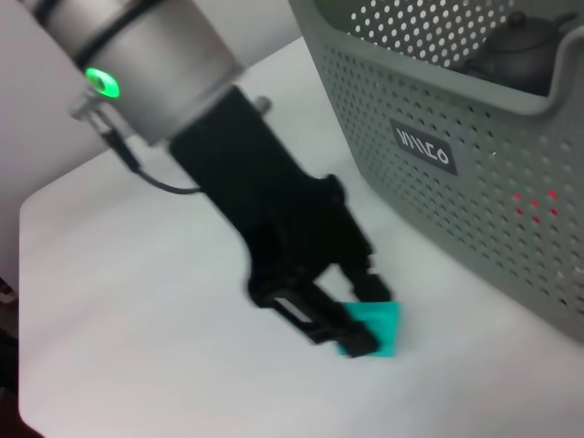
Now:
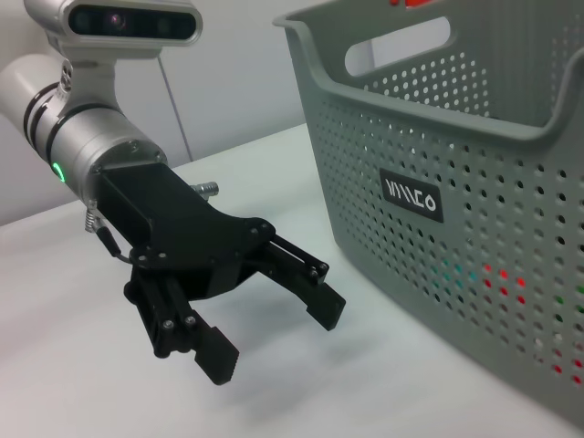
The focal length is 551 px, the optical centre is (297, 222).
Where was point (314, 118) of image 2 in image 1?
[319, 59]
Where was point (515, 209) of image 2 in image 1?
[525, 171]
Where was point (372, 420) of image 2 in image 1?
[408, 361]
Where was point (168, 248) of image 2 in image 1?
moved
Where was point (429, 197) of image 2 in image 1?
[441, 151]
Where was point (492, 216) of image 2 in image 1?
[504, 175]
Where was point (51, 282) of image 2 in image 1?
[100, 241]
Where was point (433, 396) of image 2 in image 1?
[464, 333]
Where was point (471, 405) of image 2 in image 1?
[500, 340]
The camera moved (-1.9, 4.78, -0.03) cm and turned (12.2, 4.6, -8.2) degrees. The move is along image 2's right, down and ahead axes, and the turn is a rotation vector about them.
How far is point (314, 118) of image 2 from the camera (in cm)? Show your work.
Match in image 1: (319, 59)
Lens distortion: small
Without the rotation = (319, 59) rotated by (-12.2, -4.6, 8.2) degrees = (289, 182)
Disparity in y = 182 - 118 = 64 px
Pixels from centre = 182 - 222 = -40 px
Depth = (focal length * move down - pixels from centre * move ahead) / disparity = (551 * 4.78 - (-40) * (-0.03)) / 64 = (2633.78 - 1.2) / 64 = 2632.58 / 64 = 41.1 cm
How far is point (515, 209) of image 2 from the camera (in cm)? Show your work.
Match in image 1: (525, 171)
Lens distortion: small
Without the rotation = (525, 171) rotated by (-12.2, -4.6, 8.2) degrees = (473, 318)
Disparity in y = 318 - 209 = 109 px
Pixels from centre = 318 - 222 = 96 px
Depth = (focal length * move down - pixels from centre * move ahead) / disparity = (551 * 4.78 - 96 * (-0.03)) / 109 = (2633.78 - (-2.88)) / 109 = 2636.66 / 109 = 24.2 cm
